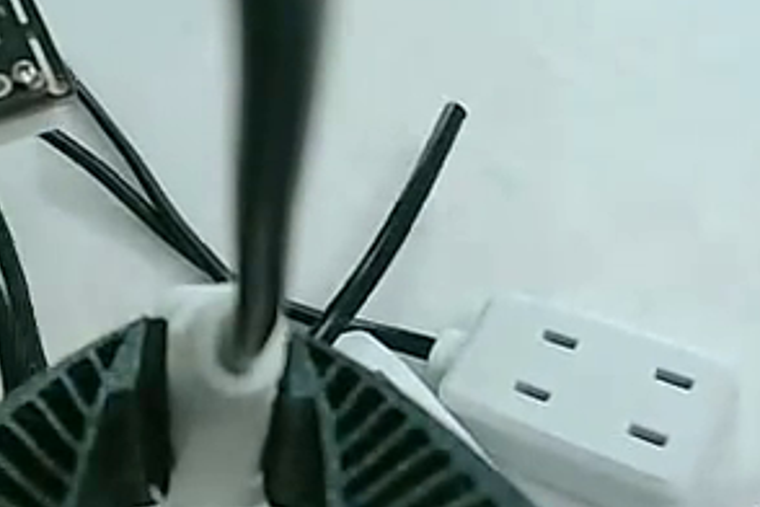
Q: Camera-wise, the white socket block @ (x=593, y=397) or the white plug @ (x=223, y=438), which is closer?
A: the white plug
